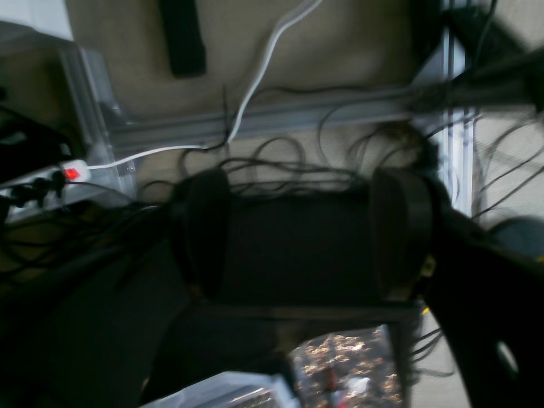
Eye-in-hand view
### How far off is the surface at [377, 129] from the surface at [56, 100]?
71.7cm

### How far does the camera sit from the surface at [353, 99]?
65.1cm

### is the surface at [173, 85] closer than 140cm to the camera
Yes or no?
yes

